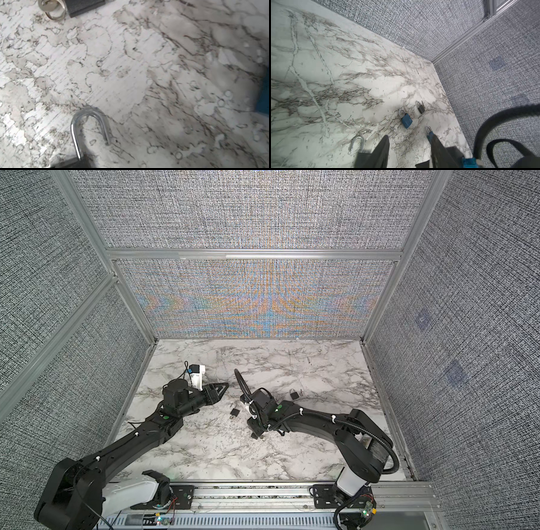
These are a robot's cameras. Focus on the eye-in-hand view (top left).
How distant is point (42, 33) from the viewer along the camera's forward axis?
5.52 inches

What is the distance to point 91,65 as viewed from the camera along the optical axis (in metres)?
0.147

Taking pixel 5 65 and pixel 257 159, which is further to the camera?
pixel 257 159

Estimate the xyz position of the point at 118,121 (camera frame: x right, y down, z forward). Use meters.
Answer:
(-0.013, 0.026, 0.150)

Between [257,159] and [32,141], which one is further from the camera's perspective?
[257,159]

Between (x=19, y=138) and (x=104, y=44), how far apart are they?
95 mm

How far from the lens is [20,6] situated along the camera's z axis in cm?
13.7

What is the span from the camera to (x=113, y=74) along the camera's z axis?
14.9cm

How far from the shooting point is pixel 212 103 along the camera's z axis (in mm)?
160

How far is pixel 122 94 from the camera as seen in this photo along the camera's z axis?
0.150 metres

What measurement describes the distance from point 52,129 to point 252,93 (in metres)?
0.149

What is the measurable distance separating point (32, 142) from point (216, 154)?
5.34 inches

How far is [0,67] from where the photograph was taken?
0.136 meters

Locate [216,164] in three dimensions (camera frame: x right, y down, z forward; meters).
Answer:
(0.056, 0.053, 0.161)

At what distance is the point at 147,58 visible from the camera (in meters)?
0.153

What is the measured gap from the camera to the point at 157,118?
0.507 feet

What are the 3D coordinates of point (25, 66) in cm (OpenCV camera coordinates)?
(-8.5, -1.3, 13.9)

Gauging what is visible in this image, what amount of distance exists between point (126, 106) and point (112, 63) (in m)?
0.032

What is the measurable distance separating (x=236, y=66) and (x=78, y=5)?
0.399 feet

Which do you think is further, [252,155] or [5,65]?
[252,155]

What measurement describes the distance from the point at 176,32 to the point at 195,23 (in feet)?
0.050
